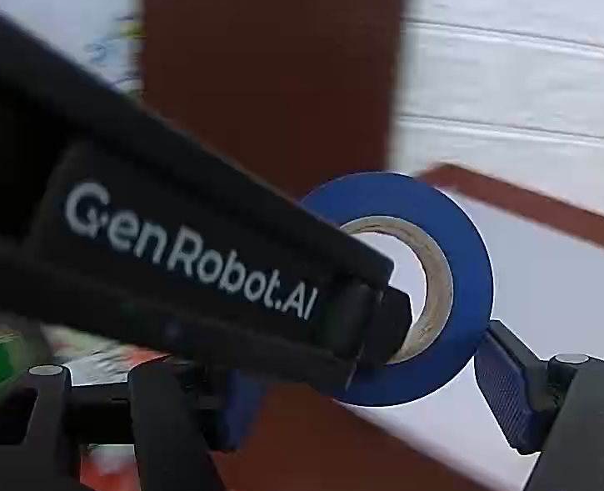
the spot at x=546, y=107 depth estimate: 458 mm
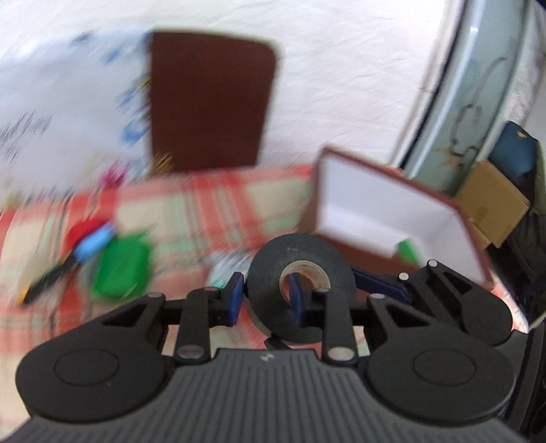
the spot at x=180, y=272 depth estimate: 271 mm
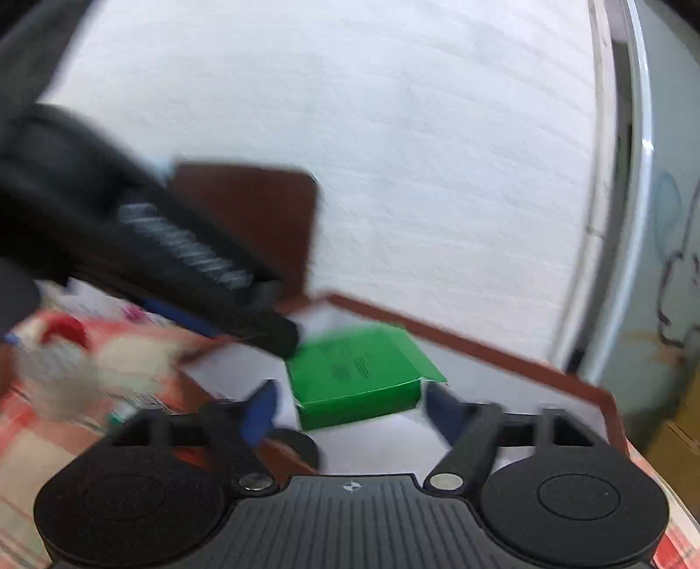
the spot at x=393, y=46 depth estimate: 352 mm
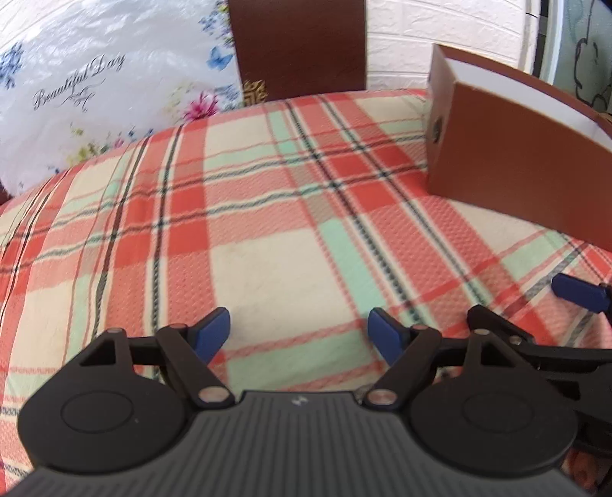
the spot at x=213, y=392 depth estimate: 61 mm
